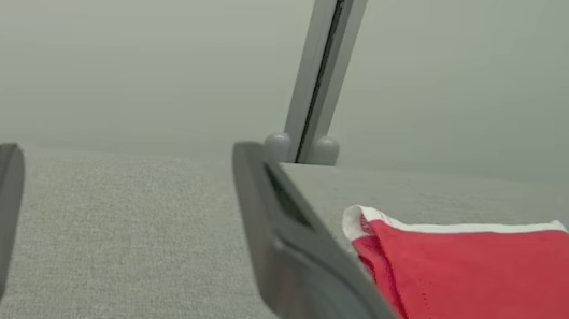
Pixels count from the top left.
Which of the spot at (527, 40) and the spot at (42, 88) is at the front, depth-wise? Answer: the spot at (42, 88)
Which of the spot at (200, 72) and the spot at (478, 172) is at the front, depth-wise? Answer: the spot at (200, 72)
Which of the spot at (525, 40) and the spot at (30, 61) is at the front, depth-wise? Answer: the spot at (30, 61)
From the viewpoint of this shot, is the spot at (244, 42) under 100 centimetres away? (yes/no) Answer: yes
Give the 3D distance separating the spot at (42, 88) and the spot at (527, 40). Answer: 68.8 centimetres
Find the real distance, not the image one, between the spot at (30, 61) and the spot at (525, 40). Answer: 69.5 centimetres
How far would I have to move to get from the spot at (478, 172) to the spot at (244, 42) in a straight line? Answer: 44.3 centimetres
